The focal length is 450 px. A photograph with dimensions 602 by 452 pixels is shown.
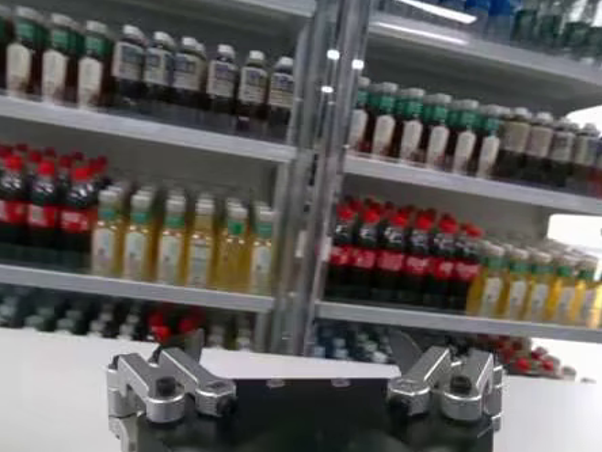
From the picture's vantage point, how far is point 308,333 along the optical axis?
3.235ft

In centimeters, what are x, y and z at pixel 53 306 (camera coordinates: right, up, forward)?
(-64.5, -20.8, 112.0)

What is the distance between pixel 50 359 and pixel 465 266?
999mm

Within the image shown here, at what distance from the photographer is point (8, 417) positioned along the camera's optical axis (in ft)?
1.194

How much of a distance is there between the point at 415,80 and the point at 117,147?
92.6 cm

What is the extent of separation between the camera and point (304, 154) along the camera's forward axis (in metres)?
1.005

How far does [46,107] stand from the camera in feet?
2.991

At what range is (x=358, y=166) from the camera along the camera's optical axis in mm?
1097

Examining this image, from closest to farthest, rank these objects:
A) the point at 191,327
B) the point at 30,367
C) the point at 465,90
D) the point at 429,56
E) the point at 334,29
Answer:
the point at 30,367 < the point at 334,29 < the point at 191,327 < the point at 429,56 < the point at 465,90

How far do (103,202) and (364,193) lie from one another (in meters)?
0.788

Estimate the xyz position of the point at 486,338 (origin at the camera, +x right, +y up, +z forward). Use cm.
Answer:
(57.3, -34.9, 142.1)

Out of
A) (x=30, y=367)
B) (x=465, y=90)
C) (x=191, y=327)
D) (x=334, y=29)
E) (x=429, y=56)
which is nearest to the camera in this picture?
(x=30, y=367)

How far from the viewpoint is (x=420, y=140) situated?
3.860 feet

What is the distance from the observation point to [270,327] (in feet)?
3.443

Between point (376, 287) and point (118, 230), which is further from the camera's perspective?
point (376, 287)

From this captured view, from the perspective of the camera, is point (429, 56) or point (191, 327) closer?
point (191, 327)

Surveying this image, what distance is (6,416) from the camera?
365mm

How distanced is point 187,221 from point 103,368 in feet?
2.009

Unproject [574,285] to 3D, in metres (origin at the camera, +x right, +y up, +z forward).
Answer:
(0.741, -0.162, 1.258)

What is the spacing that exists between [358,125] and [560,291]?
2.339 ft

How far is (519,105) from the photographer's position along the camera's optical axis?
60.03 inches

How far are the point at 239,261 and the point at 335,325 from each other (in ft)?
1.412
